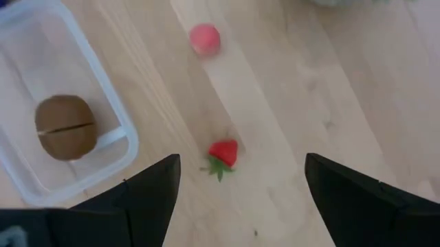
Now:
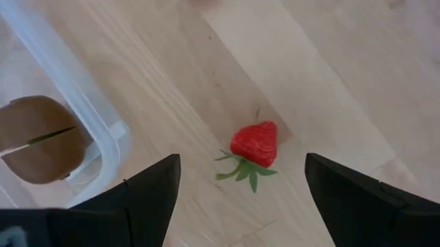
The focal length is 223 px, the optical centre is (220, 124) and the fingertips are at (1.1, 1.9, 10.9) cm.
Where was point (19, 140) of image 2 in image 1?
[57, 126]
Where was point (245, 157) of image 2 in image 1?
[218, 158]
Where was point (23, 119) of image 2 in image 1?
[62, 111]
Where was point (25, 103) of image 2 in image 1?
[63, 100]
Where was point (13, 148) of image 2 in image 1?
[51, 131]
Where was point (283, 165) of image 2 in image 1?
[239, 167]
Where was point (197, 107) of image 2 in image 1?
[188, 123]
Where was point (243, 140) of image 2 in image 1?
[218, 149]
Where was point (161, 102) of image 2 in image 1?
[164, 116]
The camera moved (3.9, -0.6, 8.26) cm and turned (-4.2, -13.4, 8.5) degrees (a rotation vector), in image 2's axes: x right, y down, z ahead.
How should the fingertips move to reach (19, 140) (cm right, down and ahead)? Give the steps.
In image 1: (57, 126)
Lens distortion: small
Corrected for the turn = (57, 126) rotated by (4.2, 13.4, -8.5) degrees = (127, 128)
Disparity in x = 127 - 19 = 108 px
Pixels from centre = 127 - 220 = -93 px
Depth = (focal length × move right - pixels from centre × move ahead) / disparity = (223 × 3.9 - (-93) × 8.26) / 108 = (869.7 - (-768.18)) / 108 = 1637.88 / 108 = 15.2 cm
Right of the camera ≈ -13.9 cm
Down from the camera ≈ 1.1 cm
From the fingertips = (right, down, depth) - fingertips = (-13.9, 1.1, 15.2) - (1.1, 1.9, 10.9) = (-15.0, -0.8, 4.3) cm
Would the fingertips close on that exact spot? no
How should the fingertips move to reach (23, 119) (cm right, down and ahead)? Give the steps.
In image 1: (62, 111)
Lens distortion: small
Corrected for the turn = (62, 111) rotated by (4.2, 13.4, -8.5) degrees = (129, 114)
Disparity in x = 129 - 23 = 106 px
Pixels from centre = 129 - 220 = -91 px
Depth = (focal length × move right - pixels from centre × move ahead) / disparity = (223 × 3.9 - (-91) × 8.26) / 106 = (869.7 - (-751.66)) / 106 = 1621.36 / 106 = 15.3 cm
Right of the camera ≈ -13.7 cm
Down from the camera ≈ -0.4 cm
From the fingertips = (right, down, depth) - fingertips = (-13.7, -0.4, 15.3) - (1.1, 1.9, 10.9) = (-14.8, -2.3, 4.4) cm
Would the fingertips close on that exact spot? no
